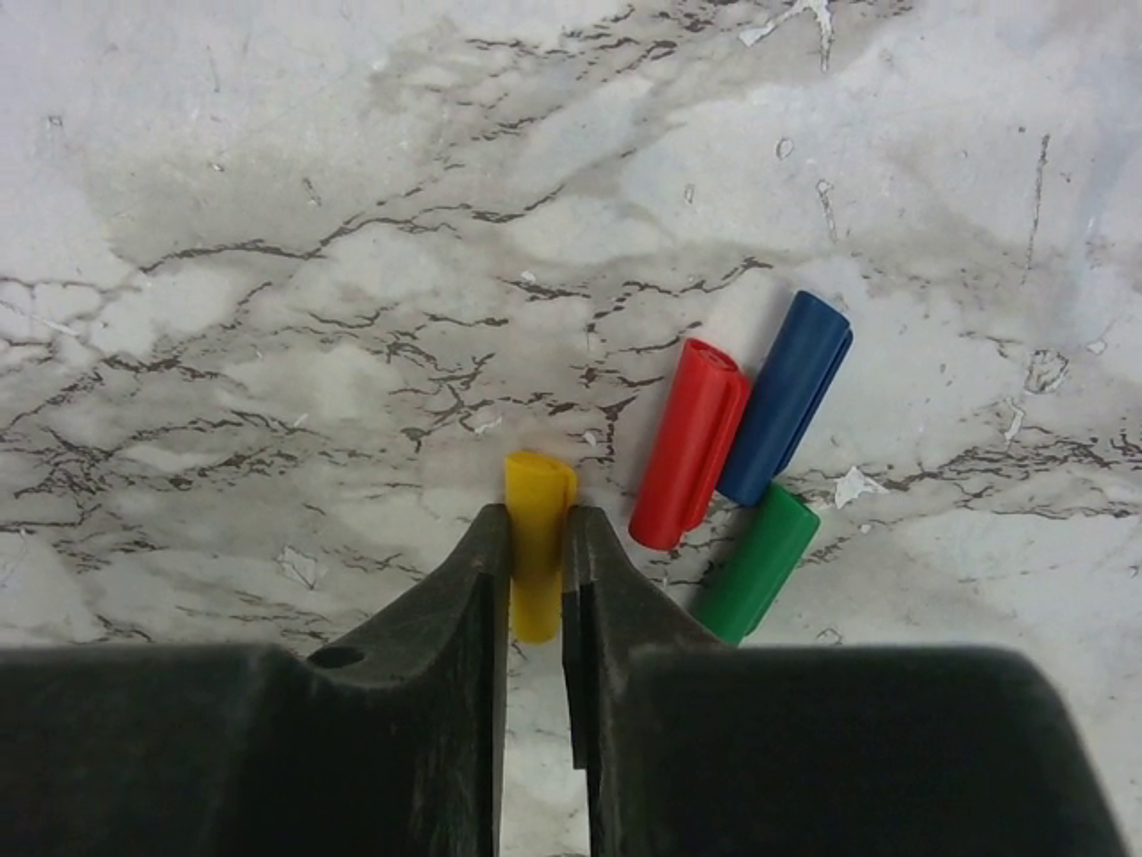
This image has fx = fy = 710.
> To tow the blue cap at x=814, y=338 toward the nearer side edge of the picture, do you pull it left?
No
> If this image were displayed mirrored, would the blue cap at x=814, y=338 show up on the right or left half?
Left
